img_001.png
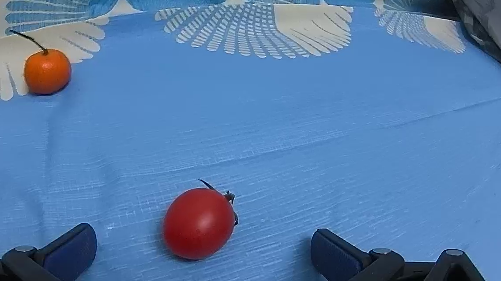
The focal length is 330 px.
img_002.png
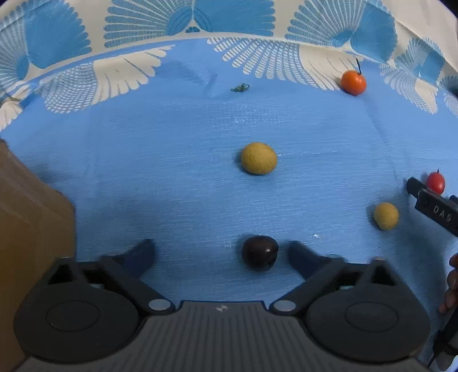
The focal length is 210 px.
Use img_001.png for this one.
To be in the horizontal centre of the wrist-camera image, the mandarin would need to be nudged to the right.
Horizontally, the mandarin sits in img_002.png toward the right.
